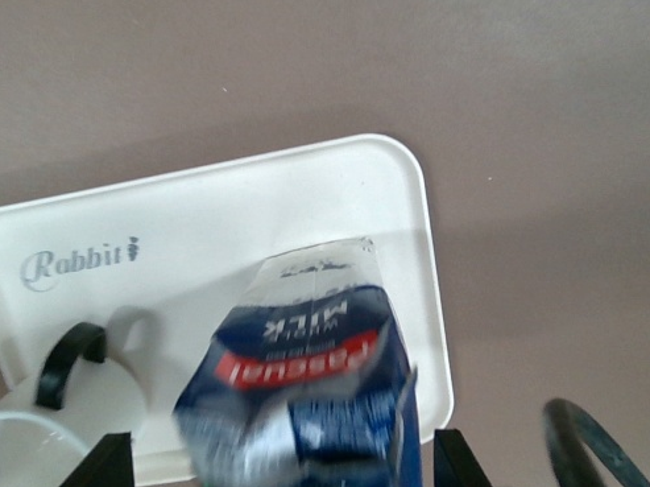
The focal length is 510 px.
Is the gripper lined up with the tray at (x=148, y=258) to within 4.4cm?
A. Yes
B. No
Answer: B. No
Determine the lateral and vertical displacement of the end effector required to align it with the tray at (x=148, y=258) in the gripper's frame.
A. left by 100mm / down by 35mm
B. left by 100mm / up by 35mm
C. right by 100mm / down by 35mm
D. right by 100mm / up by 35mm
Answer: B. left by 100mm / up by 35mm
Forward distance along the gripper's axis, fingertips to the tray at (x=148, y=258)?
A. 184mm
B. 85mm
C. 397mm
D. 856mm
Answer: A. 184mm
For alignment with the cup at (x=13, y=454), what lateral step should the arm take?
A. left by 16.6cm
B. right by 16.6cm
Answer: A. left by 16.6cm
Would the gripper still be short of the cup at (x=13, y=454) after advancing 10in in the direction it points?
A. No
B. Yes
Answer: A. No
